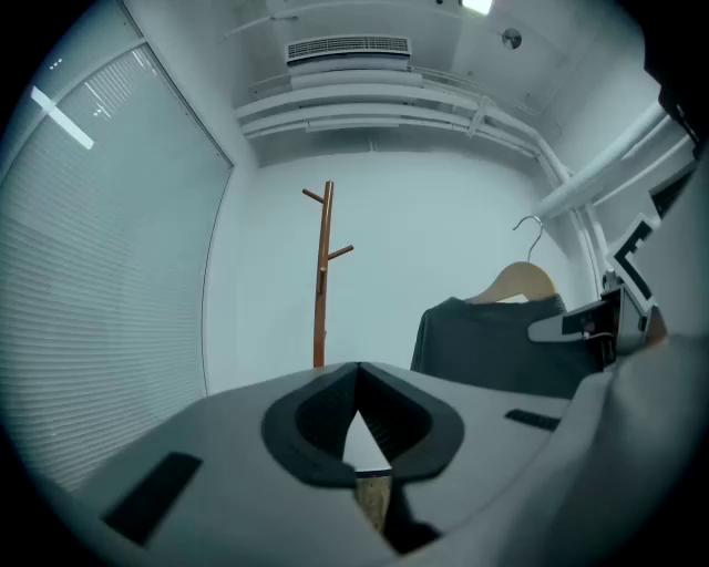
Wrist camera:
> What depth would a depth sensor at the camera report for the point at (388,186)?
Estimated at 1.031 meters.
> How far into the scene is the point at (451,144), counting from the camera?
Around 1.087 meters.
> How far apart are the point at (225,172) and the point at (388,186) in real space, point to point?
About 1.077 meters.
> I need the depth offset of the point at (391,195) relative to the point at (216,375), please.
Approximately 0.332 meters.
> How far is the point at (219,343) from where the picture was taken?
Approximately 0.758 meters.
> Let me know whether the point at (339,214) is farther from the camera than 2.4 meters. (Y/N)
N
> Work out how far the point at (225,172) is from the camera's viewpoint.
Approximately 0.791 meters.
